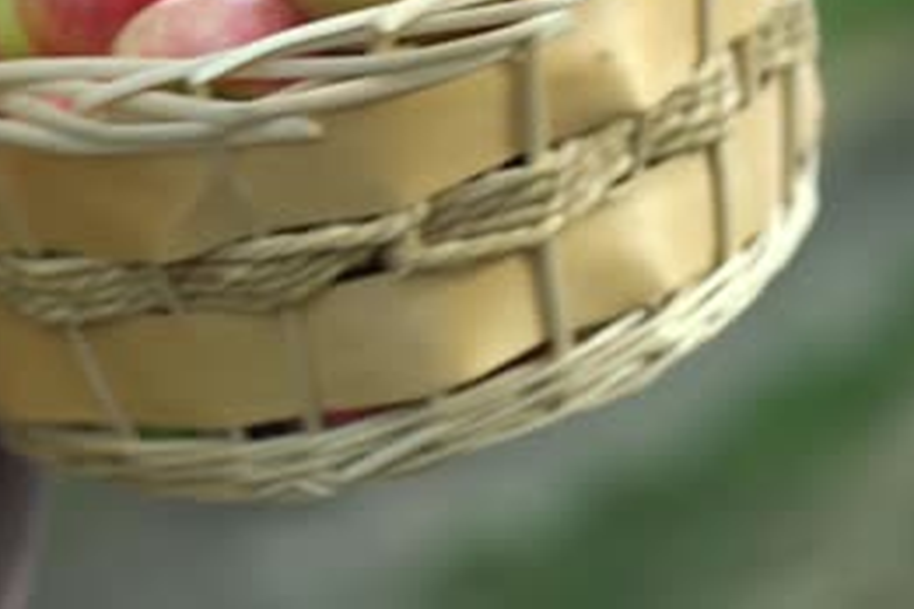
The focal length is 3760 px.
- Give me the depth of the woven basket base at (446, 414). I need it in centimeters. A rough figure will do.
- 98 cm, roughly.
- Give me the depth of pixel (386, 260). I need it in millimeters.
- I'd say 960 mm.
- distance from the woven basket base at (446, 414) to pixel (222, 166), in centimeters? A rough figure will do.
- It's about 10 cm.
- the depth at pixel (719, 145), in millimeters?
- Looks like 1007 mm.
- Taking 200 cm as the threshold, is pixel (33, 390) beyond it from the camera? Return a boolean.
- False
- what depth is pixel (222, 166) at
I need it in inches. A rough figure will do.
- Looks like 37 in.
